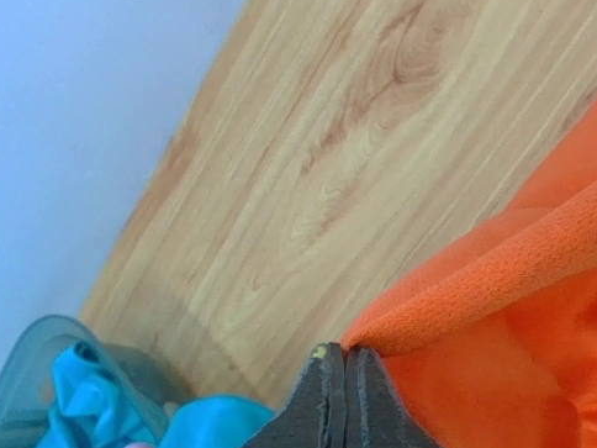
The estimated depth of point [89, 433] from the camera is 53cm.
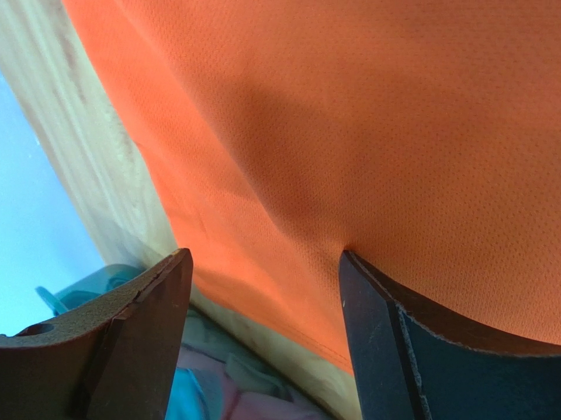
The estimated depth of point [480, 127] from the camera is 9cm.
